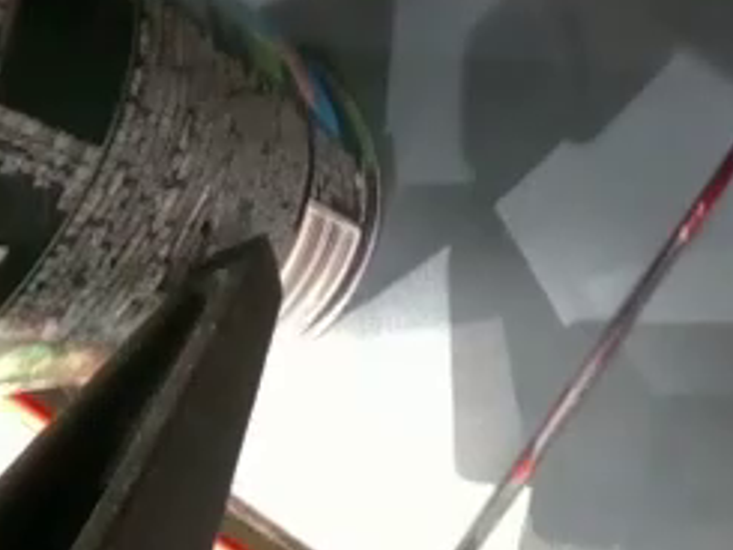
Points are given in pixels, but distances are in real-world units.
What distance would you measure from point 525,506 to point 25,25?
14.2 centimetres

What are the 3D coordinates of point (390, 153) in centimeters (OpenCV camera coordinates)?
(0.6, -2.6, 21.4)

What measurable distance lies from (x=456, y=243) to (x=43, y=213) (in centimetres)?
11.8

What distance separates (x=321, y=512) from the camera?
0.211 meters

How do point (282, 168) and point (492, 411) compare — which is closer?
point (282, 168)

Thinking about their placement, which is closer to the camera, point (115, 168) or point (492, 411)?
point (115, 168)

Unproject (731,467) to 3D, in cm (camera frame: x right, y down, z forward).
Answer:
(7.5, 4.0, 19.2)

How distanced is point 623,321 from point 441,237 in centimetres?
4.3

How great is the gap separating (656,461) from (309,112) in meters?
0.099

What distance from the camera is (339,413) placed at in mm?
211

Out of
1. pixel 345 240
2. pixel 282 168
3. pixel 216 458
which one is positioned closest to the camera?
pixel 216 458

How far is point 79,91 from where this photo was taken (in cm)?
10.0

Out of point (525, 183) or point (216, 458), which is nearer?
point (216, 458)

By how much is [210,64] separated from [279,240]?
0.037 m

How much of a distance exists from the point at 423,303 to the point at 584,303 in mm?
34

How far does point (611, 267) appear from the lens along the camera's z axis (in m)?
0.201

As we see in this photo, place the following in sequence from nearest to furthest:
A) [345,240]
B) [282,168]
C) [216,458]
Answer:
[216,458]
[282,168]
[345,240]

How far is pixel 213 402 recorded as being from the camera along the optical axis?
0.345ft

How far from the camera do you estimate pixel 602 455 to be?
7.77 inches

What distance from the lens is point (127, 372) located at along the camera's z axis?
10.0 centimetres

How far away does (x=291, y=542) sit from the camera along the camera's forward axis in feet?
0.698

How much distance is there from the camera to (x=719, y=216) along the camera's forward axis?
0.198 meters

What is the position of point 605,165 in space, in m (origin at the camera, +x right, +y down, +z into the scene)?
(0.051, -0.023, 0.204)
